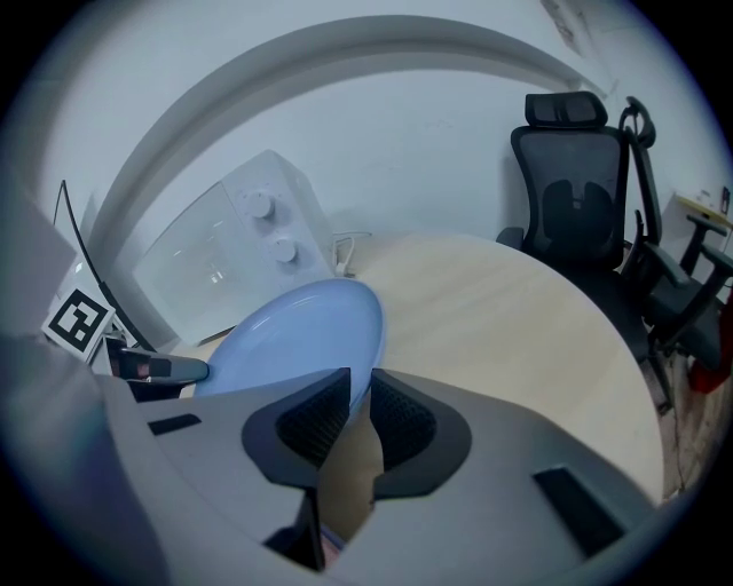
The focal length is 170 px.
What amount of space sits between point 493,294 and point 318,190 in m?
0.625

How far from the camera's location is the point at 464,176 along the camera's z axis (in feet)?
1.945

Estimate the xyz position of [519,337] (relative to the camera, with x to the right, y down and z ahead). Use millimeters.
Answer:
(142, 45, 123)

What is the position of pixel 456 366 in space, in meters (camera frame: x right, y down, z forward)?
(0.080, 0.067, 0.130)

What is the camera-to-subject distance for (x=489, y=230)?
0.718m

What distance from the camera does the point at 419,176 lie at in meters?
0.585

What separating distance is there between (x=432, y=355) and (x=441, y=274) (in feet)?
0.449

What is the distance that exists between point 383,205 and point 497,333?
611 millimetres

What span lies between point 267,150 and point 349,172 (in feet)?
1.445

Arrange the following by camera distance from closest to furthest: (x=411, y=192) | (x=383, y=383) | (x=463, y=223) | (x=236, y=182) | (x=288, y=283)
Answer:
(x=383, y=383), (x=236, y=182), (x=288, y=283), (x=411, y=192), (x=463, y=223)

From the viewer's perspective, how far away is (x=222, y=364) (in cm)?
17.7

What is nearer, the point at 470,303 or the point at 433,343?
the point at 433,343

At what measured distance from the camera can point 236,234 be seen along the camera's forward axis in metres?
0.235

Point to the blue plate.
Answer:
(291, 338)

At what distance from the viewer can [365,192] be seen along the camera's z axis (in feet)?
1.958

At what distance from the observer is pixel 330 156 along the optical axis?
0.521 meters

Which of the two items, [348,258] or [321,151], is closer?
[348,258]

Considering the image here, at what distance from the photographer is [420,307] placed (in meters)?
0.206
